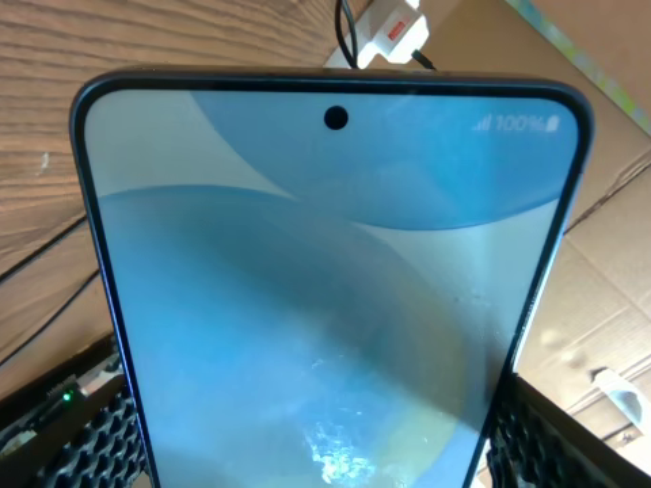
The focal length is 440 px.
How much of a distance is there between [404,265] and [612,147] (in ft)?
3.079

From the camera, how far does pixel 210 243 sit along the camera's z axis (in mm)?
69

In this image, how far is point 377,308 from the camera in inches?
3.04

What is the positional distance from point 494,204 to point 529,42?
2.972ft

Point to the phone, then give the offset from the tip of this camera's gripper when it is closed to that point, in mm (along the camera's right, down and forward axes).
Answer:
[328, 298], offset (7, -24, -19)

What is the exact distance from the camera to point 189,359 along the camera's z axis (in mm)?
80

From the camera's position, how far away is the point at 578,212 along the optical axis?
2.853 feet

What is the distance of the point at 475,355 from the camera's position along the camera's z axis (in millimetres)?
83

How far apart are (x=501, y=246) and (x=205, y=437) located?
0.068m

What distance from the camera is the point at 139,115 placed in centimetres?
5.9

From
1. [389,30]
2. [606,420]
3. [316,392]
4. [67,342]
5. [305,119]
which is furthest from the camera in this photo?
[606,420]

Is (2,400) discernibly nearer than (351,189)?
No

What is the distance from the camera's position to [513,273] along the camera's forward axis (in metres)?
0.075

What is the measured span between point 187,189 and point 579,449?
7.8cm

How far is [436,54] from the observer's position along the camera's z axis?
84.7 cm

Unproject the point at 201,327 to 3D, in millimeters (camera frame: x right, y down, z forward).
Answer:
(-22, 15, 77)

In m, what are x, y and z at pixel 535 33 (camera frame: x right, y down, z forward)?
(0.380, -0.384, 0.817)

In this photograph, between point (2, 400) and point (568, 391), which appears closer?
point (2, 400)
